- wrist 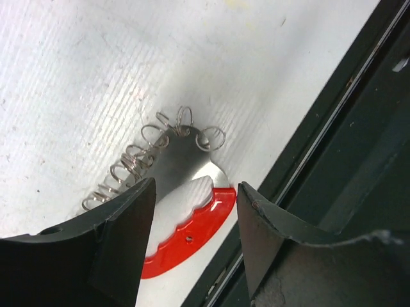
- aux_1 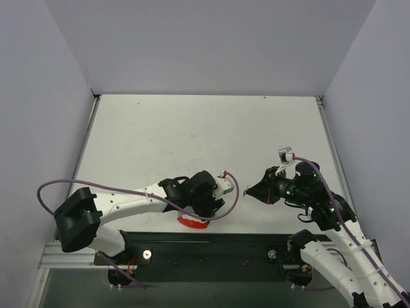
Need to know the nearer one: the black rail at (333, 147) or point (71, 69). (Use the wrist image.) point (71, 69)
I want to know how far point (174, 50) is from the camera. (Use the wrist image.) 183 millimetres
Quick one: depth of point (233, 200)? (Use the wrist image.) 217 millimetres
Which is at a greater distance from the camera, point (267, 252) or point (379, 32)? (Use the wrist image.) point (379, 32)
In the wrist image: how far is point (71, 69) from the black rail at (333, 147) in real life 218 millimetres
